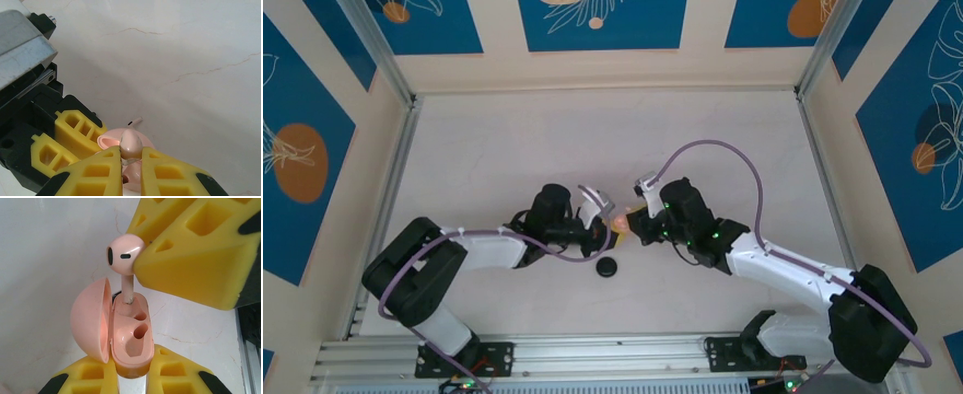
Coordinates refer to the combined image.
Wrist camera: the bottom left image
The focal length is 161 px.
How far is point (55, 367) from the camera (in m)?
0.150
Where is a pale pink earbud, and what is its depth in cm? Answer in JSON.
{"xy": [124, 252], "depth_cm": 5.9}
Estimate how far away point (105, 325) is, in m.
0.076
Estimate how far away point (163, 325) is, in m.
0.230
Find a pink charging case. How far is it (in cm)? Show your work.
Pixel: (130, 336)
Opposite edges: (72, 305), (154, 346)
Size in pixels = √((154 − 72)² + (346 − 305)²) = 92 px
Actual size ≈ 4.3 cm
Distance = focal length × actual size ÷ size in pixels = 161 × 4.3 ÷ 92 = 7.5 cm
